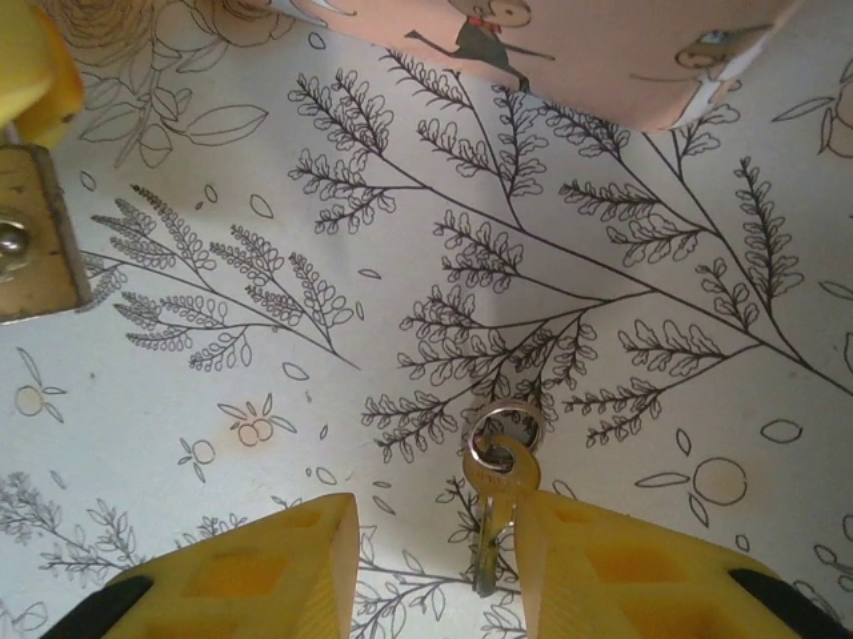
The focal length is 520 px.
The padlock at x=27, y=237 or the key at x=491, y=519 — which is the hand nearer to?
key
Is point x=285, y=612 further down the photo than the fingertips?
yes
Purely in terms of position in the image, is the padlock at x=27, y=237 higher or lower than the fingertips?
higher
